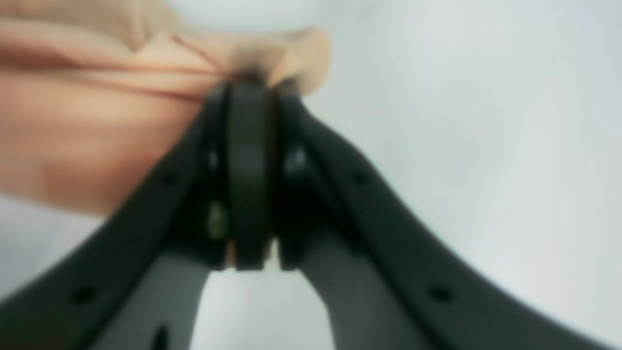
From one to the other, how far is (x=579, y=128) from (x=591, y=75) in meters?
0.035

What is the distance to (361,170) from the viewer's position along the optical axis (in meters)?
0.087

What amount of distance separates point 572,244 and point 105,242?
0.273 meters

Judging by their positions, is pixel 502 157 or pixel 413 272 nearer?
pixel 413 272

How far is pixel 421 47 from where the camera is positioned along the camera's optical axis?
11.15 inches

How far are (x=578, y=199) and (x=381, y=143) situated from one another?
116 mm

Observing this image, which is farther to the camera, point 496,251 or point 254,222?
point 496,251

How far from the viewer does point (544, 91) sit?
0.281 m

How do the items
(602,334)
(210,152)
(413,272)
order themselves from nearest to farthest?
(413,272) < (210,152) < (602,334)

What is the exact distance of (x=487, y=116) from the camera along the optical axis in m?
0.278

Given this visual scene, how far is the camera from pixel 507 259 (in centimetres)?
26.9

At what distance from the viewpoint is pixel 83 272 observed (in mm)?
61

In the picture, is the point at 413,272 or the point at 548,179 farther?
the point at 548,179

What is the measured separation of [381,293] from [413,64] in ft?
0.779

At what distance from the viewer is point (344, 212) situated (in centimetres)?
7.8

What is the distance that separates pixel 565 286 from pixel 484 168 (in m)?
0.077

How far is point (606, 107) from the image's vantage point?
0.923 ft

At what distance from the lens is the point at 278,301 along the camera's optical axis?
0.897 ft

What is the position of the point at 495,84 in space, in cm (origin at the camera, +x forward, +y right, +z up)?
(28.0, 11.1, 5.6)

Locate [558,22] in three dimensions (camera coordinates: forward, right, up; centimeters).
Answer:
(28.7, 15.3, 9.6)

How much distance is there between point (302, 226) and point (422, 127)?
193mm

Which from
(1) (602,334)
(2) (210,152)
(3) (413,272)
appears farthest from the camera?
(1) (602,334)

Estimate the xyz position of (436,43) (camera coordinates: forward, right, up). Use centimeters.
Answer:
(28.4, 7.8, 8.3)
